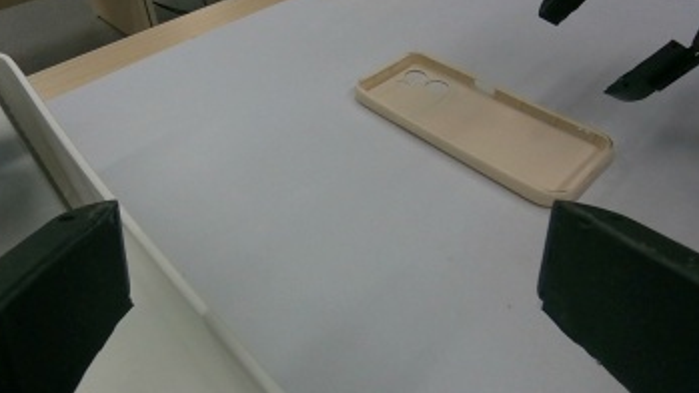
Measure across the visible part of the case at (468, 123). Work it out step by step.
True size ≈ 17.2 cm
Opposite edges: (366, 78), (593, 180)
Size in pixels = √((593 - 366)² + (180 - 78)²) = 249 px
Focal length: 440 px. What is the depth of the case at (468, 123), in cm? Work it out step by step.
Distance from the camera = focal length × true size / size in pixels = 440 × 17.2 / 249 = 30.4 cm
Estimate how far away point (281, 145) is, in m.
0.305
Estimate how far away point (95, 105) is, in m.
0.350
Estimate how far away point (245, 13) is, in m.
0.507
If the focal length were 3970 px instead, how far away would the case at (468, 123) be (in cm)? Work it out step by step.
Distance from the camera = focal length × true size / size in pixels = 3970 × 17.2 / 249 = 274.2 cm
